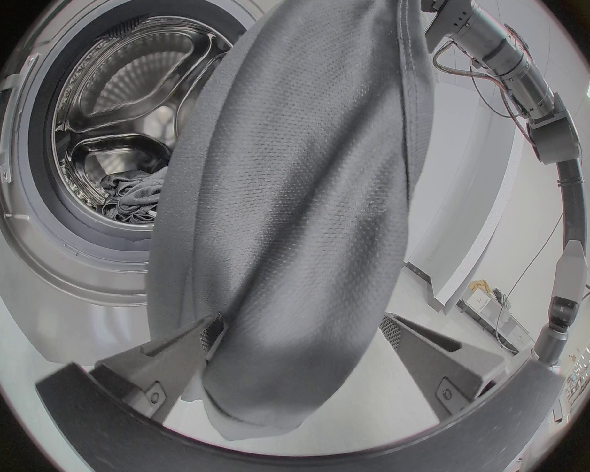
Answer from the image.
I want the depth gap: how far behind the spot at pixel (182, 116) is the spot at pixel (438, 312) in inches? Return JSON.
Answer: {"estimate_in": 34.2}
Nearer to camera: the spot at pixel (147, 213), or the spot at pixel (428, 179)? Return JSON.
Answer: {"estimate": "spot at pixel (147, 213)"}
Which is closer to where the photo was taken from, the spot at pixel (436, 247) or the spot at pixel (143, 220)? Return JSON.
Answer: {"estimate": "spot at pixel (143, 220)"}
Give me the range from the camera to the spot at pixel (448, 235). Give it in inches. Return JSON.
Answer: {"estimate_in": 67.4}
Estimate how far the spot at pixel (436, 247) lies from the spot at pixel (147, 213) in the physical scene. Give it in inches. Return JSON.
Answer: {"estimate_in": 107.1}
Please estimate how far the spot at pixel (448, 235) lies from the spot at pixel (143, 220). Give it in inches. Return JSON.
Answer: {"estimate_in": 108.3}
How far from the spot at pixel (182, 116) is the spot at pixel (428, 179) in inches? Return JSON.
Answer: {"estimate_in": 100.7}
